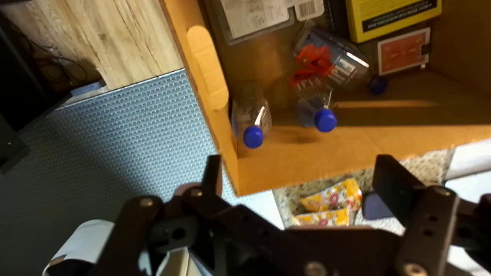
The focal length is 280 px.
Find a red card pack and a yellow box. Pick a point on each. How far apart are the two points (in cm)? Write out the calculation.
Red card pack: pixel (404, 50), depth ≈ 51.7 cm
Yellow box: pixel (395, 19), depth ≈ 46.7 cm
Difference in the image plane ≈ 5.7 cm
Depth difference = 51.7 - 46.7 = 5.0 cm
Distance = √(difference in the image plane² + depth difference²) = √(5.7² + 5.0²) = 7.6 cm
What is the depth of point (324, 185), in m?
0.549
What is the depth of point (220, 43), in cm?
51.4
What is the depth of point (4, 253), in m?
1.953
